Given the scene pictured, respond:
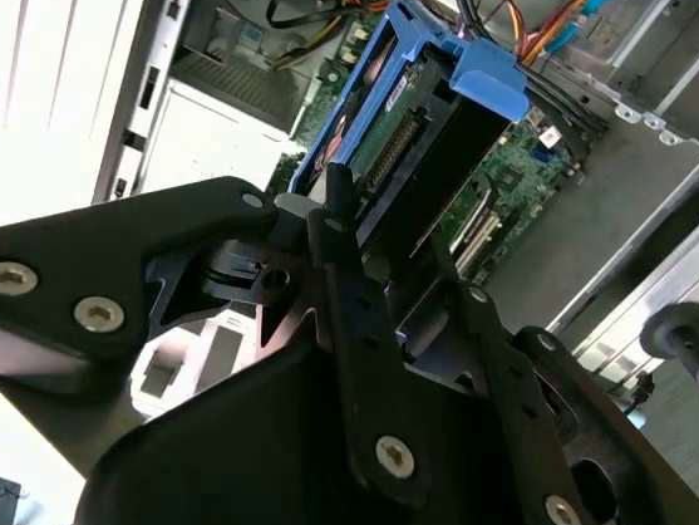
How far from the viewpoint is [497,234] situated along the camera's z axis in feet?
1.63

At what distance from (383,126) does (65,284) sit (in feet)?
0.33

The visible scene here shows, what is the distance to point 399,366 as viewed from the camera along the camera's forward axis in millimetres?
82

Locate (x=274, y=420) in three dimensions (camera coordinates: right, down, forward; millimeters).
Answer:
(-11, 22, 71)

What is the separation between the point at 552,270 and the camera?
43.4cm

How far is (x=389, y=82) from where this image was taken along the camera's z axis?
0.474 ft

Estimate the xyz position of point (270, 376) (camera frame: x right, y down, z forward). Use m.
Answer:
(-0.012, 0.017, 0.077)

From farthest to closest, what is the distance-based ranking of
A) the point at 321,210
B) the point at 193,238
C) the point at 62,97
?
the point at 62,97 > the point at 321,210 > the point at 193,238

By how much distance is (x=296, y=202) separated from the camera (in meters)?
0.13

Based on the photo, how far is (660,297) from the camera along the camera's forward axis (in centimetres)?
55.9

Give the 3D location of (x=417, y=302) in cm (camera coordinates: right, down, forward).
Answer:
(1.8, 1.0, 13.3)

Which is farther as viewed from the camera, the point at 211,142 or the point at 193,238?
the point at 211,142

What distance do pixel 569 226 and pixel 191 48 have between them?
1.106ft

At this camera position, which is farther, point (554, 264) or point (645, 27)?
point (554, 264)

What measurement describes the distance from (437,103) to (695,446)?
8.024ft

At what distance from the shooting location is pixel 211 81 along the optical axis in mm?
318

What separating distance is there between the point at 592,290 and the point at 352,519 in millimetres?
338

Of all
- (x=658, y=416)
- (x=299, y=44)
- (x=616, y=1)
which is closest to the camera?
(x=616, y=1)

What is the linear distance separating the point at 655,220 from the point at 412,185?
264mm

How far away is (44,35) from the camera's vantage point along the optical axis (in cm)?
42.6

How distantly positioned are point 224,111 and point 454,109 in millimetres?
215

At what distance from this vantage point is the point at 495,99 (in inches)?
4.56

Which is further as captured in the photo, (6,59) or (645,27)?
(6,59)
